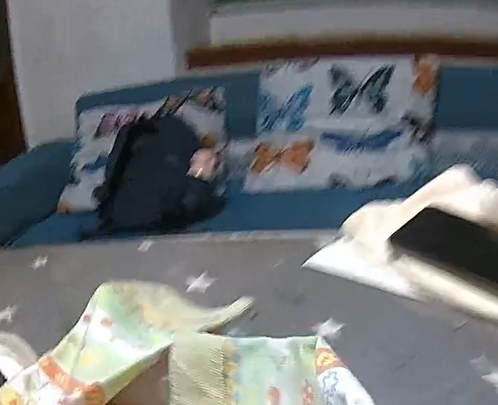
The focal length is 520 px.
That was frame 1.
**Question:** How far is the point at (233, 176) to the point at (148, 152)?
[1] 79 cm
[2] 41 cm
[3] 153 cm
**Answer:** 2

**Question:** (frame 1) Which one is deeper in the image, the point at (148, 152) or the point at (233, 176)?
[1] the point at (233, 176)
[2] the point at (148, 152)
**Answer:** 1

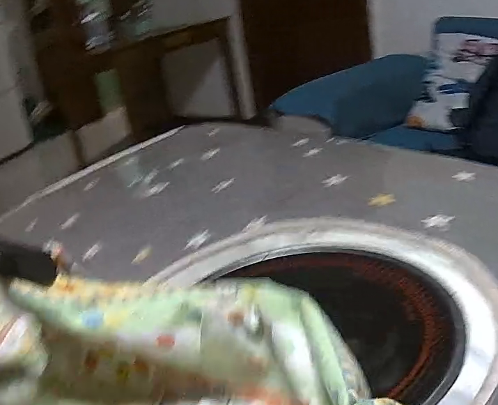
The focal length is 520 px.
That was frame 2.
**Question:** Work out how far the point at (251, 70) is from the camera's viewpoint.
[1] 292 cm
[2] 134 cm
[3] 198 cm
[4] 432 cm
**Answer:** 1

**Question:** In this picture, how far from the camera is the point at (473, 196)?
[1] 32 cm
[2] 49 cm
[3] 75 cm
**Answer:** 2

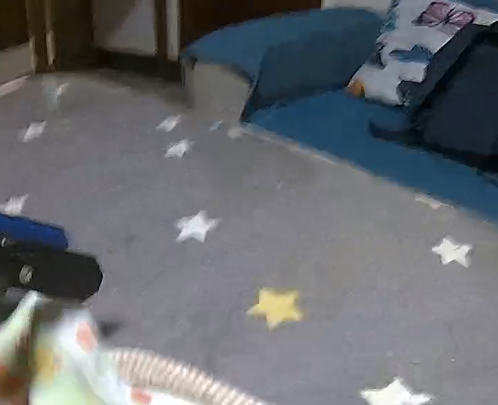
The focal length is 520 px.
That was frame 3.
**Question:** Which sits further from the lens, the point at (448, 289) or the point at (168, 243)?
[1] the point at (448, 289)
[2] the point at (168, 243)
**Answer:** 2

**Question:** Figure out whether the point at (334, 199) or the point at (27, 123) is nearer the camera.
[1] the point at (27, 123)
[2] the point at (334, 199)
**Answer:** 2

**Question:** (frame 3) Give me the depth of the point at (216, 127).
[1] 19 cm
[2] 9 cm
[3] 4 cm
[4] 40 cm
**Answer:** 4

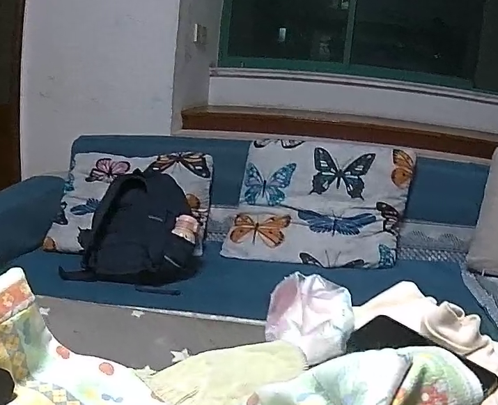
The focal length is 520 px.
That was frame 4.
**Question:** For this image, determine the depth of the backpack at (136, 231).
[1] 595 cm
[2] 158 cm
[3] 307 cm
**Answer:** 2

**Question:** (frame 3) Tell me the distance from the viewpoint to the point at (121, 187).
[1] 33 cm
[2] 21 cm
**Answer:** 1

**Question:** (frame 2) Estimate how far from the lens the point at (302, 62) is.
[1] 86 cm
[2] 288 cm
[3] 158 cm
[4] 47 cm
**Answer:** 2

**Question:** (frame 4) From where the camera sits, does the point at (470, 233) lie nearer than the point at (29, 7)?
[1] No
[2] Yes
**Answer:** 2

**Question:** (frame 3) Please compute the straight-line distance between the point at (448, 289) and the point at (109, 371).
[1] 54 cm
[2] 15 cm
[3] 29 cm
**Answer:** 2

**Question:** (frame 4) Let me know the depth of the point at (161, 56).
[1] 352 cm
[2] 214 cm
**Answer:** 2

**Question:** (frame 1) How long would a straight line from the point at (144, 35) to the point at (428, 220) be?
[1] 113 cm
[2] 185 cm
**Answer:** 2

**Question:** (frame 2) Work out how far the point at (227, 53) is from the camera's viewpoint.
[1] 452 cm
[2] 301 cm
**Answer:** 2

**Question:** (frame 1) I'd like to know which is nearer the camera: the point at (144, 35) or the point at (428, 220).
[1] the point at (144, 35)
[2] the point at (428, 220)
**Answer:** 2

